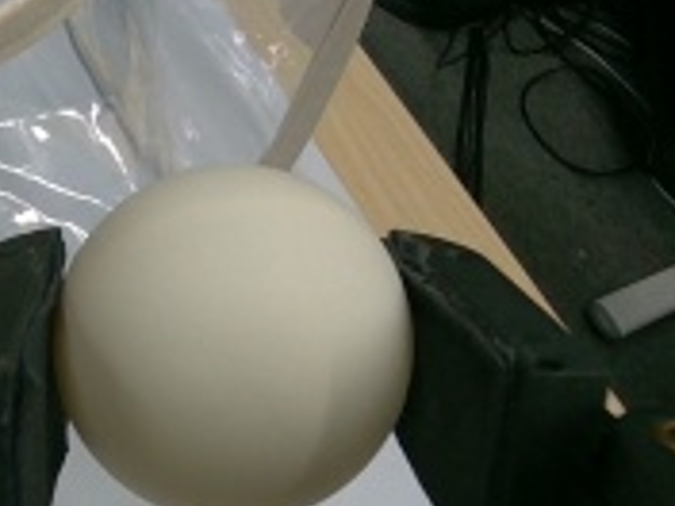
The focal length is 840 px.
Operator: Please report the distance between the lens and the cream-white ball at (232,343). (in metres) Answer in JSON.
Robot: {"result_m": 0.082}
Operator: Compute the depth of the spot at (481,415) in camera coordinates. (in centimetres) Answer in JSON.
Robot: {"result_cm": 8.1}
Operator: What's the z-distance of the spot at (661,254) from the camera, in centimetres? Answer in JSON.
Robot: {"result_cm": 160.5}
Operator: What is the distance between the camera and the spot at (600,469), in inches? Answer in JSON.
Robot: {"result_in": 3.1}
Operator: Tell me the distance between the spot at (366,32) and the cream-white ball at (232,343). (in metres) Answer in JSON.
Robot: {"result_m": 1.566}
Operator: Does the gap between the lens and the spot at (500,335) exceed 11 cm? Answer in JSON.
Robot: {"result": false}
